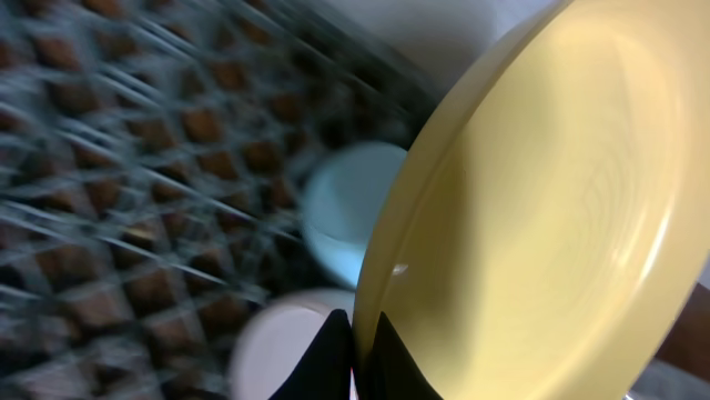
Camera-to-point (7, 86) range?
0.239m

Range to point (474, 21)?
0.321m

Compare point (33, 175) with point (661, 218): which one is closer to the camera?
Point (661, 218)

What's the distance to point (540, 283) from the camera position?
0.131m

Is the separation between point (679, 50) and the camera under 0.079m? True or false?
False

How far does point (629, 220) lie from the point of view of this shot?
0.145m

